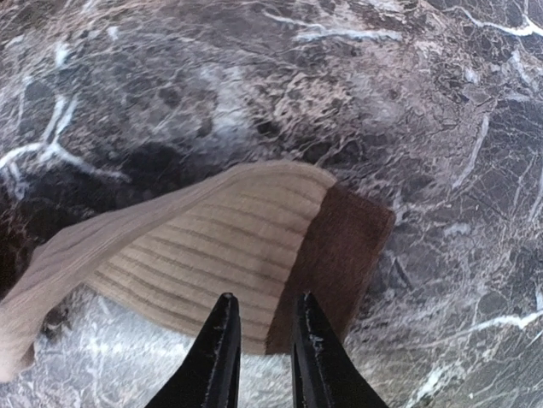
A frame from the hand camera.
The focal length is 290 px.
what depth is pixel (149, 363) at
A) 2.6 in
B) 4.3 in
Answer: B
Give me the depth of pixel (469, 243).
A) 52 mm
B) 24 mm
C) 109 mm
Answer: C
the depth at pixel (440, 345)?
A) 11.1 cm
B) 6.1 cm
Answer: A
